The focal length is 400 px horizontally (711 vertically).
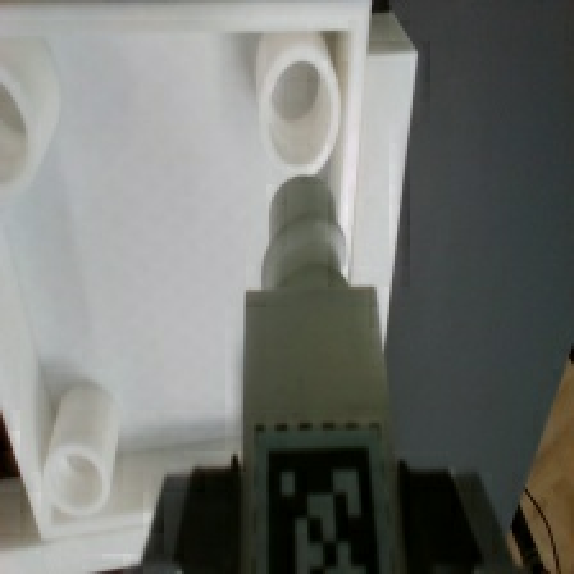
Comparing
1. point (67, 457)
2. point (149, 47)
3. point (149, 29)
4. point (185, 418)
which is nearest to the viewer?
point (149, 29)

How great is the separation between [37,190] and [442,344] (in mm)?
225

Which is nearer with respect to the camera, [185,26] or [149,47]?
[185,26]

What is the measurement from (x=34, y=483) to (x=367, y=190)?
7.34 inches

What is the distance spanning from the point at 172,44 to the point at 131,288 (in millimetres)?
74

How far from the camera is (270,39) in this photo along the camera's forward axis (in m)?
0.160

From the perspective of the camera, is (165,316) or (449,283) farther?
(449,283)

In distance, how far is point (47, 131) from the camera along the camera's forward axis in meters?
0.161

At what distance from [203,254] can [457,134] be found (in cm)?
13.3

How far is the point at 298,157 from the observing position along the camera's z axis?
0.555 ft

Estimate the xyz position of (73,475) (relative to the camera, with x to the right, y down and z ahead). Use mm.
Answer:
(-116, 58, 216)

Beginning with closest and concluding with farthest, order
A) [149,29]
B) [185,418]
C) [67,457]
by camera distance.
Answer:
[149,29] < [67,457] < [185,418]

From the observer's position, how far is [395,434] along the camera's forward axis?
0.907 ft

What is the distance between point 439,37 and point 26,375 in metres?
0.219

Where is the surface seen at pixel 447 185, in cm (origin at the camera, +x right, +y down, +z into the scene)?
(8.3, -2.9, 21.6)

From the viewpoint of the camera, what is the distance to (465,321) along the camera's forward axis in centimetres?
25.1

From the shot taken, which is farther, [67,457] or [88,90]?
[67,457]

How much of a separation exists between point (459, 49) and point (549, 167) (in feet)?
0.241

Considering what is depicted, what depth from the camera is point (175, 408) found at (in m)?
0.232

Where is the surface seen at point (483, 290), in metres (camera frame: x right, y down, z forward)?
(0.115, 0.003, 0.244)

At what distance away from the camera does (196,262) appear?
0.673 feet

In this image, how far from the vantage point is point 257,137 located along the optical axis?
0.620 ft

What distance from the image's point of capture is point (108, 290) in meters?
0.203
